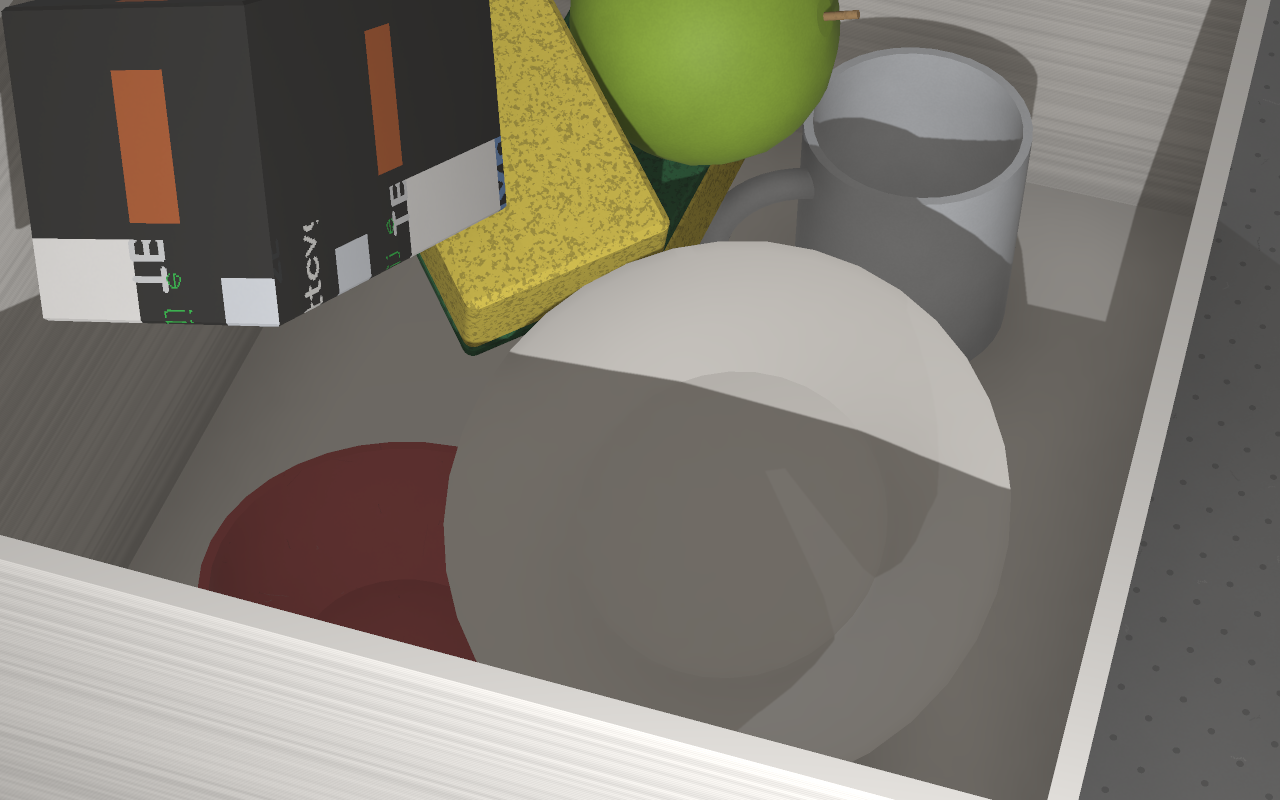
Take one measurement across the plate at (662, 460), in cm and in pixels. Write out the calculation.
Real span ~ 15.1 cm
Opposite edges: (473, 410), (1006, 552)
Span in the image = sqrt((1006 - 473)**2 + (552 - 410)**2) = 552 px
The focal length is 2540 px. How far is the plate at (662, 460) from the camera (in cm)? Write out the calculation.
Depth = focal length * real span / span in the image = 2540 * 15.1 / 552 = 69.5 cm
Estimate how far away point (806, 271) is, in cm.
69.0
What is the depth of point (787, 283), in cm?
69.2
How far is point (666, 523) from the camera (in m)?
0.688
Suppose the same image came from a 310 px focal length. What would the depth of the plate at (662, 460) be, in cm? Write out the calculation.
Depth = focal length * real span / span in the image = 310 * 15.1 / 552 = 8.5 cm
